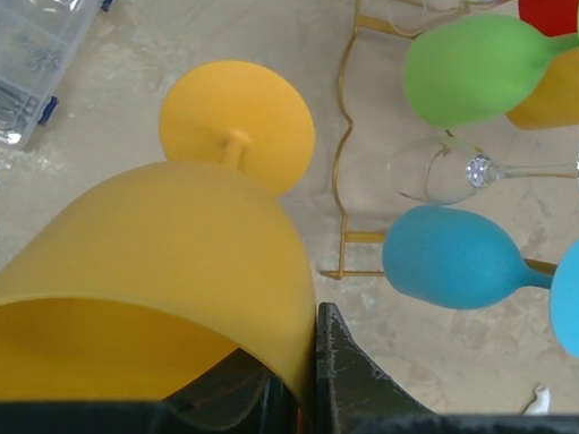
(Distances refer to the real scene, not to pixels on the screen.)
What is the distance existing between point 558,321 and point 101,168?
416 millimetres

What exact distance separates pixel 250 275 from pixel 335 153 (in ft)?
1.528

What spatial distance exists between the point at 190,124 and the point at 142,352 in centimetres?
12.1

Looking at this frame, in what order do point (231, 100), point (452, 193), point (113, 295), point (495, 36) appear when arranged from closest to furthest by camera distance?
point (113, 295), point (231, 100), point (495, 36), point (452, 193)

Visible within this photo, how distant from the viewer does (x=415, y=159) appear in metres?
0.415

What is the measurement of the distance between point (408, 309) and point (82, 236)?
0.571 meters

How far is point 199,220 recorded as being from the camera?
10.9 centimetres

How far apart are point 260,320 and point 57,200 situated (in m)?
0.438

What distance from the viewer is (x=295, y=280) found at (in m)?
0.115

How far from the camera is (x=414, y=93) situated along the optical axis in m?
0.385

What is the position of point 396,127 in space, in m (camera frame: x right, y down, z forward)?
(0.132, -0.110, 0.593)

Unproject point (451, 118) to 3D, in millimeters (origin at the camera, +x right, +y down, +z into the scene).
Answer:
(129, -78, 377)

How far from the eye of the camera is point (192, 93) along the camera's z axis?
22.8 cm

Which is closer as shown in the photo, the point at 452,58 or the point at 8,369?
the point at 8,369

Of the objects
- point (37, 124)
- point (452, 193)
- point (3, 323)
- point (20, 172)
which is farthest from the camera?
point (20, 172)

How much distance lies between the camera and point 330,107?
0.561m

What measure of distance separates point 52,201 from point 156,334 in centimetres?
37.5

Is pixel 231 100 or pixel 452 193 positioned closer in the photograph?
pixel 231 100

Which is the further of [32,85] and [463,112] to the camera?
[32,85]

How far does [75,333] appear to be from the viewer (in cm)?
13.7

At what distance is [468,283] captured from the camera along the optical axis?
0.328m

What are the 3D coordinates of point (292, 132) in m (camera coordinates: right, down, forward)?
(0.002, -0.040, 0.232)

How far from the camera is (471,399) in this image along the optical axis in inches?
26.10
